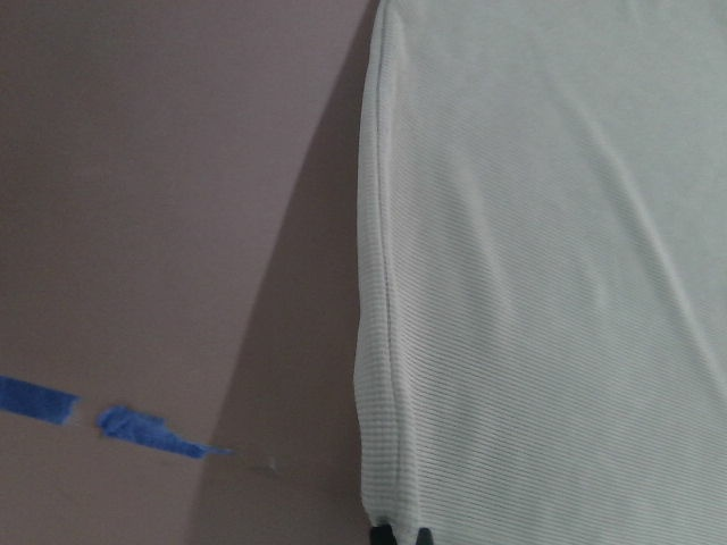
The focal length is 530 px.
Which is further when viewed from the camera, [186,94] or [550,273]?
[550,273]

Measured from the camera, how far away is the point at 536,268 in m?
0.253

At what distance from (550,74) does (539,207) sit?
7.1cm

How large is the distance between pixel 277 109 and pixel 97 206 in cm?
7.7

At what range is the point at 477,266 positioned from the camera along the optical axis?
240 millimetres

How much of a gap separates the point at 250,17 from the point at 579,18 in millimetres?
178

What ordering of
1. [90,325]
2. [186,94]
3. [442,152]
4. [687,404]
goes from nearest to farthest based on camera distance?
1. [90,325]
2. [186,94]
3. [442,152]
4. [687,404]

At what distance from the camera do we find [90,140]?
18.4cm

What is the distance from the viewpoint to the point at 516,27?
0.263 metres

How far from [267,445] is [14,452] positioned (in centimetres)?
8.1

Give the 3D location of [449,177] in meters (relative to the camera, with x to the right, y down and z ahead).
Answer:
(0.038, -0.044, 0.239)

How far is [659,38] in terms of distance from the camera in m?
0.304

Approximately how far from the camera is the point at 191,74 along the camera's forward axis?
7.87 inches

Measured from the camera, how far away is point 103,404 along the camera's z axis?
17.7 cm

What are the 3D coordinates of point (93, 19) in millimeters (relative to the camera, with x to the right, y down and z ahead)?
(-97, -92, 188)

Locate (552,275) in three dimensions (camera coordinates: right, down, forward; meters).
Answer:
(0.091, 0.000, 0.256)

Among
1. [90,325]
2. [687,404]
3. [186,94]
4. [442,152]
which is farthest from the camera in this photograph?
[687,404]

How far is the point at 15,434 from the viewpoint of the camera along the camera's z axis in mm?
167

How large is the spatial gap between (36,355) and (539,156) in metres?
0.228

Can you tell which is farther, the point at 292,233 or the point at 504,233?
the point at 504,233

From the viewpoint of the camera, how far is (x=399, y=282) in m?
0.224

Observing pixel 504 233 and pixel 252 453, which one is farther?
pixel 504 233

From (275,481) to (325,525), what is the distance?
0.088ft
